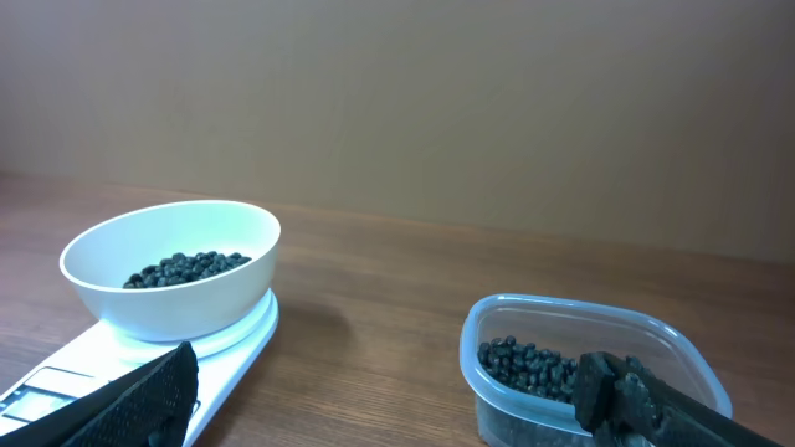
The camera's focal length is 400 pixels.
Is the scale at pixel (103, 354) positioned less than 15cm from the arm's fingertips? Answer yes or no.
no
How far does the hand need to go straight ahead to be even with the bowl at pixel (175, 312)?
about 16.2cm
Could you tell me how far to the left or right the bowl at pixel (175, 312) is from the fingers?
15.7cm to the left
